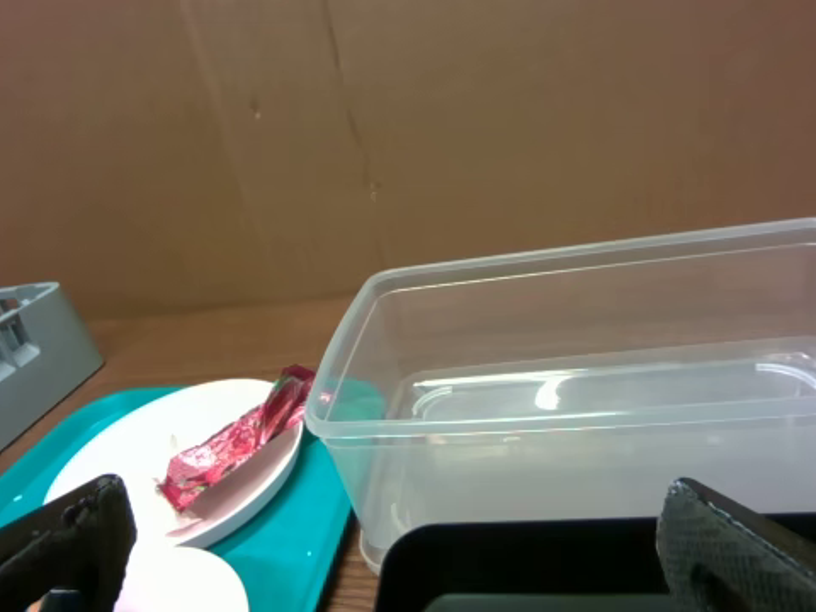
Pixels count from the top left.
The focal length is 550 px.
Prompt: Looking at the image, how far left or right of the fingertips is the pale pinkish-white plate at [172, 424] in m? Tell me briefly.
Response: It comes to 0.189 m to the left.

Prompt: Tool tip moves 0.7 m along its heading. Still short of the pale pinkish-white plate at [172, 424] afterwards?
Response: No

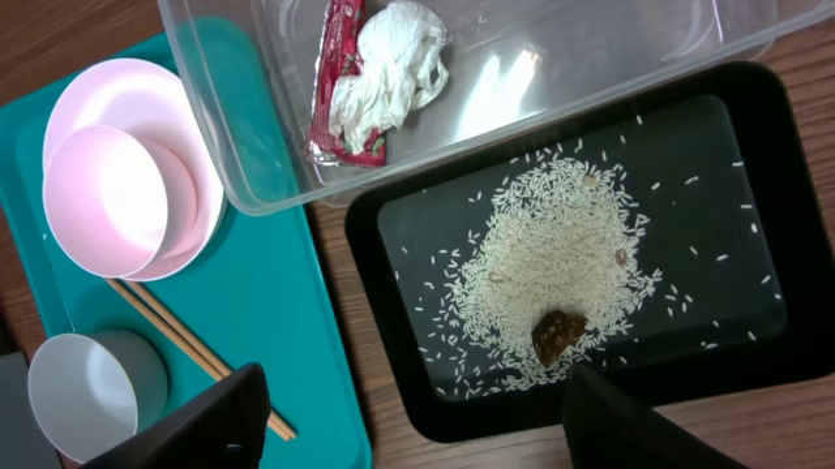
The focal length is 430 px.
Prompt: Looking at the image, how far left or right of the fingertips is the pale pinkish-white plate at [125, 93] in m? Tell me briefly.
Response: It comes to 0.253 m to the left.

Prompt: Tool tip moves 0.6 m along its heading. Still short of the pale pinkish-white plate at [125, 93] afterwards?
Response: No

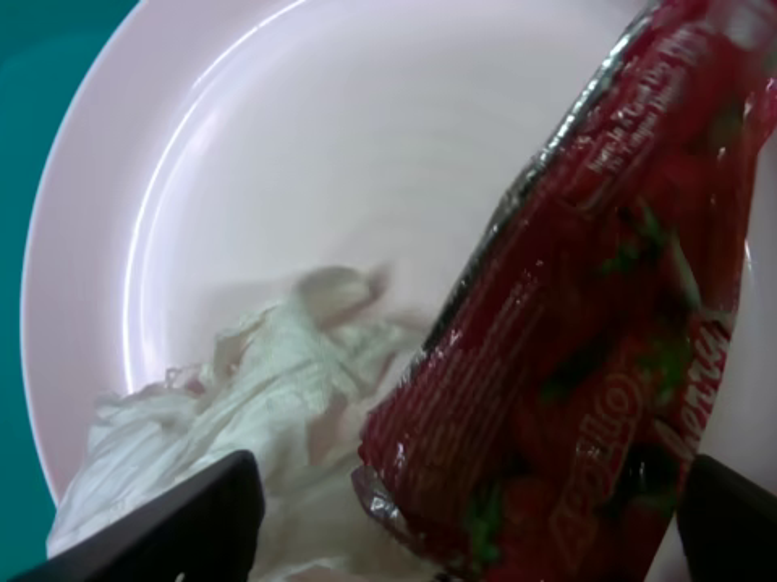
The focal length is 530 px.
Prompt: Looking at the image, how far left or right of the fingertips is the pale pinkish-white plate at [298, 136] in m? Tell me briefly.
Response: It comes to 0.044 m to the left.

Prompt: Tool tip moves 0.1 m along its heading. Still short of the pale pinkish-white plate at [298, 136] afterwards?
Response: No

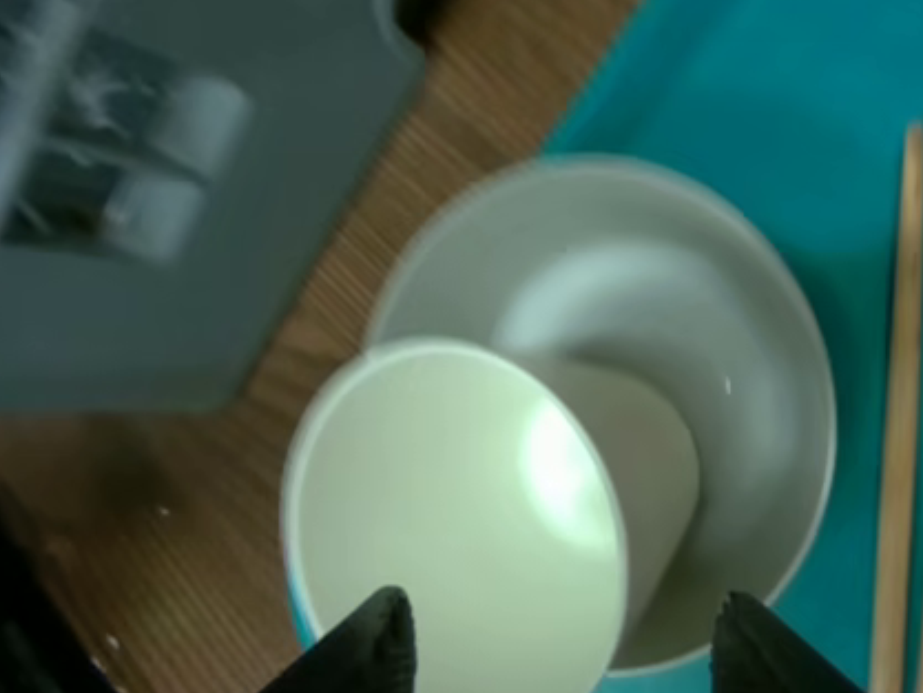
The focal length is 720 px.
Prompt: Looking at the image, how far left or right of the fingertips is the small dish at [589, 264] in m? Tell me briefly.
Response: It comes to 0.008 m to the right.

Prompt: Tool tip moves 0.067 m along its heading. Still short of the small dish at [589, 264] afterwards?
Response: Yes

